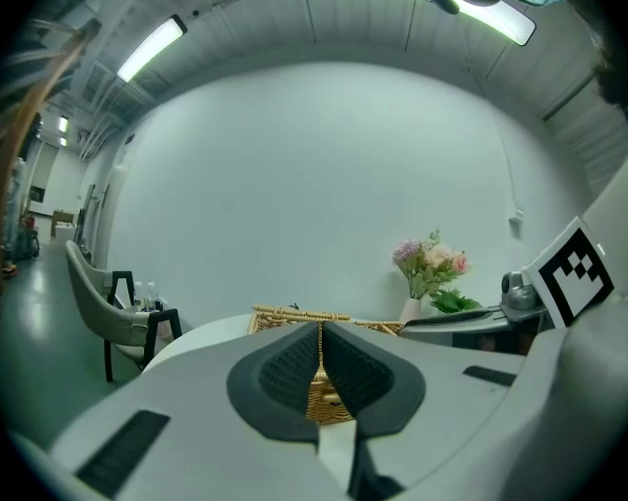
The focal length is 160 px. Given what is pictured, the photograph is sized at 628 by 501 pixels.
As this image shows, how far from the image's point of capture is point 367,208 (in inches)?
23.27

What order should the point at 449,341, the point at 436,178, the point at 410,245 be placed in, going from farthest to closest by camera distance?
the point at 436,178, the point at 410,245, the point at 449,341

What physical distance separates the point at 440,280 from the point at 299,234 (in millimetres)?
514

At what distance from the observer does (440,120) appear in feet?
1.794

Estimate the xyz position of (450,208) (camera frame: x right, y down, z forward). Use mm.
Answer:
(577, -176, 533)

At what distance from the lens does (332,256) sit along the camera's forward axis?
60.1cm

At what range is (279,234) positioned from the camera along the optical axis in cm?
64.2

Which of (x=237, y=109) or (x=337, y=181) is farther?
(x=237, y=109)

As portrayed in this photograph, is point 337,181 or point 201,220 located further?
point 201,220

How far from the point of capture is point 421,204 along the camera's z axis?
1.827 feet

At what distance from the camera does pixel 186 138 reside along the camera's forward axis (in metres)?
0.819

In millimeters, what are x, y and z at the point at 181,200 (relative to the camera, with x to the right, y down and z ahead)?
(-785, -292, 767)

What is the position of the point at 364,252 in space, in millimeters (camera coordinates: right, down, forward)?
(190, 8, 583)

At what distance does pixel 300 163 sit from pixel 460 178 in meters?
0.740

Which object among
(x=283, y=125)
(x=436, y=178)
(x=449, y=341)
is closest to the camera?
(x=449, y=341)

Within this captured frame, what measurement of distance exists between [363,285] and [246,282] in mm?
480

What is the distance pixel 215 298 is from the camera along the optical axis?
2.225ft

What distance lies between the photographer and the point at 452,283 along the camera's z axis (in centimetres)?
51.9

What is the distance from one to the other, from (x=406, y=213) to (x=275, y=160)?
624 mm

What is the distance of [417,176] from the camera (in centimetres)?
56.3

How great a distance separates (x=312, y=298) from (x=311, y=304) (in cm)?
2.1

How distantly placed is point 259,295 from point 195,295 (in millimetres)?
389

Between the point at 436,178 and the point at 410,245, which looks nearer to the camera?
the point at 410,245
